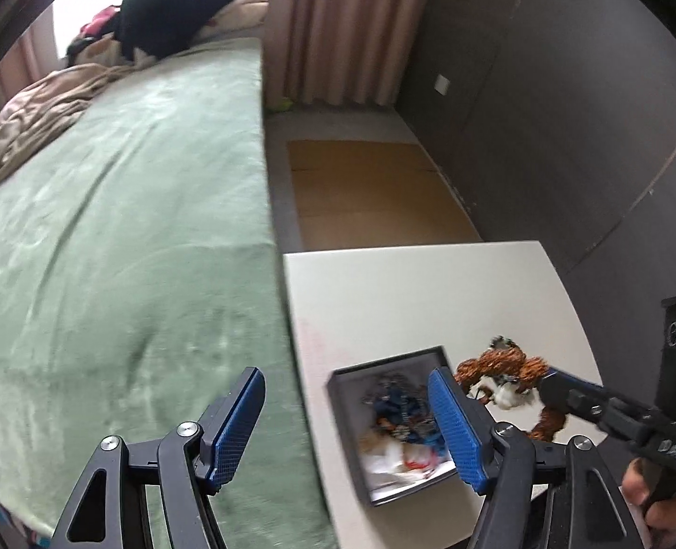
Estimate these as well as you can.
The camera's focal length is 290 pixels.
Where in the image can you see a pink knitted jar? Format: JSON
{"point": null}
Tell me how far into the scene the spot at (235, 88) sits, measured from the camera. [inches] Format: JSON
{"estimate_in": 25.2}
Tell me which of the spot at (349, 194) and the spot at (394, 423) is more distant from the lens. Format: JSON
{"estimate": "spot at (349, 194)"}
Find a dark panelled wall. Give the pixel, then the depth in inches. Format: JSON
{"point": [554, 109], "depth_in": 23.6}
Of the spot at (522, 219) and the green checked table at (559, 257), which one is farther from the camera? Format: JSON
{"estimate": null}
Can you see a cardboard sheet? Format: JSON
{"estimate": true}
